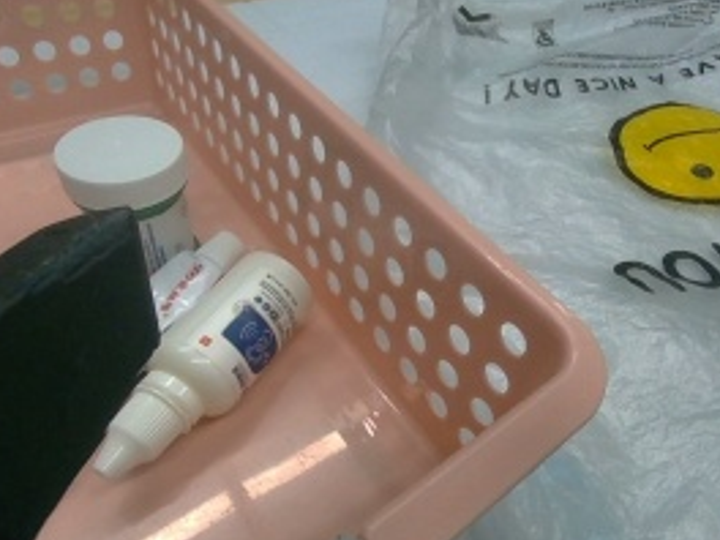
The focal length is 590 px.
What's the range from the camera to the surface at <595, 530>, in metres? The camera depth at the surface at <595, 530> is 0.176 m.
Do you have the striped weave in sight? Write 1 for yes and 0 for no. 0
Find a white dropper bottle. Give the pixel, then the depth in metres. <227, 339>, 0.184 m
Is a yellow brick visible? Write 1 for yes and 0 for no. 0
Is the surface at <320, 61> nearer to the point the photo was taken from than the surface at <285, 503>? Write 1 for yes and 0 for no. 0
